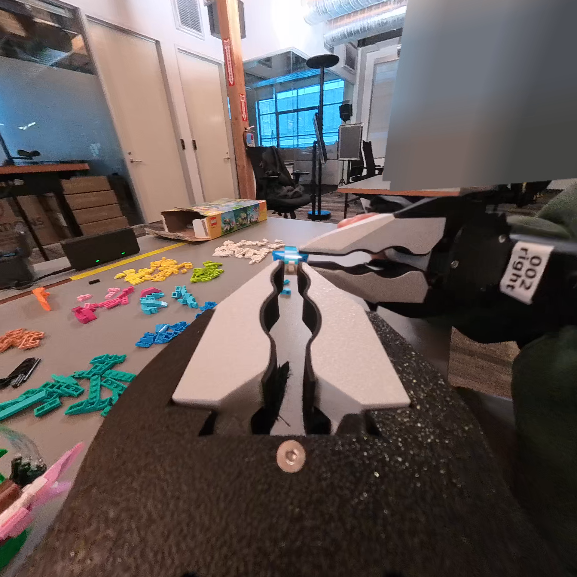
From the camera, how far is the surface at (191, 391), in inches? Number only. 2.6
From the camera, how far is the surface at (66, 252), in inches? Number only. 18.0
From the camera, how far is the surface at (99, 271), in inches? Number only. 18.6
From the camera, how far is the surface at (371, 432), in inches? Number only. 2.4
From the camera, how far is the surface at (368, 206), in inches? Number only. 103.7
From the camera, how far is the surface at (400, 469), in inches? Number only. 1.9
